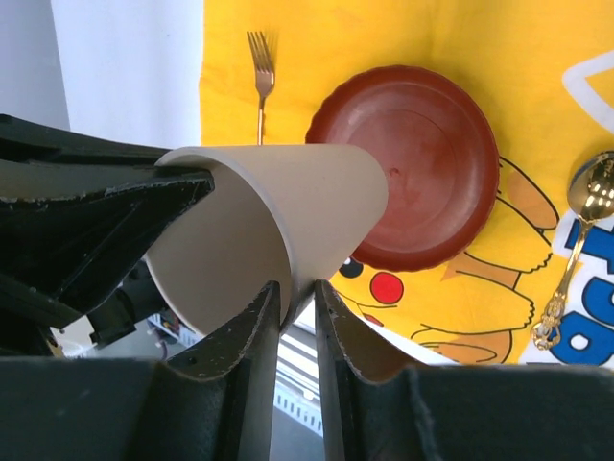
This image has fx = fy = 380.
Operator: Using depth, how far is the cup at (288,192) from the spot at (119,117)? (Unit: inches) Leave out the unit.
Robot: 20.2
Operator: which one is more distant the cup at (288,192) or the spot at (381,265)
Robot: spot at (381,265)
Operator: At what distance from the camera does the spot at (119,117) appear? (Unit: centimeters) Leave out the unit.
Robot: 54.6
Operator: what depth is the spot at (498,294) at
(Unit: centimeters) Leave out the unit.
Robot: 31.3
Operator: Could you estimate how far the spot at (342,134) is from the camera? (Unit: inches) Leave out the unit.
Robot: 13.7
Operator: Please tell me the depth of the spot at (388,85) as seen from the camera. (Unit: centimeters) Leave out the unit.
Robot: 31.1
